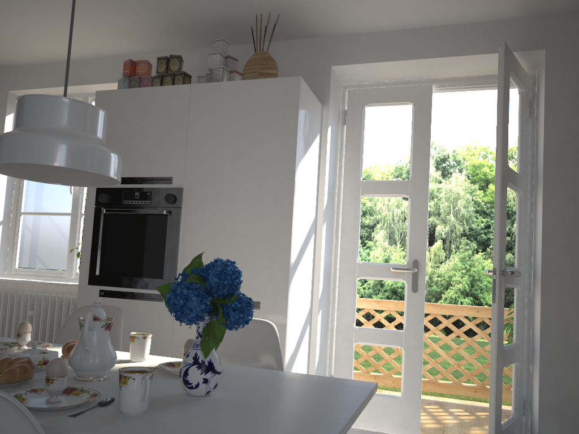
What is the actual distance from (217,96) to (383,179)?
9651 mm

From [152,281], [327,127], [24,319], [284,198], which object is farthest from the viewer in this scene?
[24,319]

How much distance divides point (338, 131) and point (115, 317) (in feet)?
6.72

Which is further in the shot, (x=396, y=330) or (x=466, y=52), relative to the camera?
(x=396, y=330)

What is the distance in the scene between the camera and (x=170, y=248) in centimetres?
293

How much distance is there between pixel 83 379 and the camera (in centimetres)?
139

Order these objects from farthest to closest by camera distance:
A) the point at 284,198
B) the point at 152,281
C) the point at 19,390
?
the point at 152,281, the point at 284,198, the point at 19,390

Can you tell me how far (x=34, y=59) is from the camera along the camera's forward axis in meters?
3.97

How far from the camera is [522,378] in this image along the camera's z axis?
3.01m

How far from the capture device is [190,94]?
9.85ft

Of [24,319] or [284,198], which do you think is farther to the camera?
[24,319]

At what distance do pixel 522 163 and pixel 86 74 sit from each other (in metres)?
3.23

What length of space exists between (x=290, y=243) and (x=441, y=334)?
3185 mm

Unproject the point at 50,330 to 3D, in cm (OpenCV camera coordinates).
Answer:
(-173, 68, 362)

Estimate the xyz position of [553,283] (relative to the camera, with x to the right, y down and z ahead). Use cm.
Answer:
(146, 26, 277)

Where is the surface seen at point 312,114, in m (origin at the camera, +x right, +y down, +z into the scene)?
(0.14, -0.74, 3.05)

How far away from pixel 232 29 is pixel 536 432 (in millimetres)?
3041

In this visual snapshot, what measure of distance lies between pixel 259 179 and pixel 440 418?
9.92ft

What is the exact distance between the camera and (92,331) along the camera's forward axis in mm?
1397

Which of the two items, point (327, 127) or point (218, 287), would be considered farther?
point (327, 127)

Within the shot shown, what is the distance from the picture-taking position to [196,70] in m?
3.60

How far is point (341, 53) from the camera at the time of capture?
10.7ft

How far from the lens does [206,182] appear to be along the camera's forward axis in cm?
291
